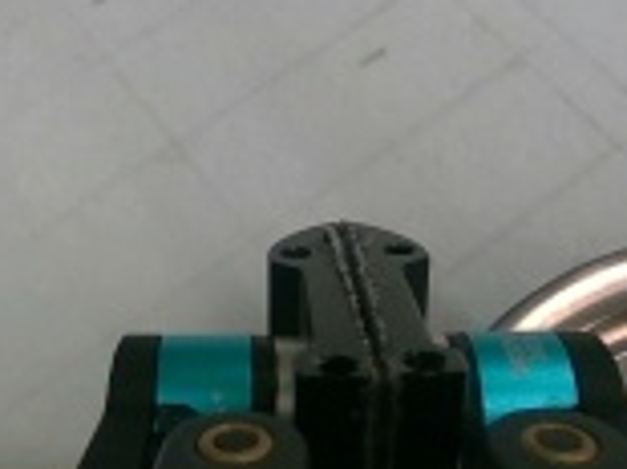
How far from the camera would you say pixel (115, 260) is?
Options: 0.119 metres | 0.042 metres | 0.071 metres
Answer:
0.119 metres
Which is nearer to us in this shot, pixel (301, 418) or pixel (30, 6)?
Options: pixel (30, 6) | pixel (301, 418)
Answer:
pixel (301, 418)
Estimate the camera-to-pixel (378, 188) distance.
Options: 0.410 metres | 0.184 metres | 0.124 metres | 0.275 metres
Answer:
0.124 metres
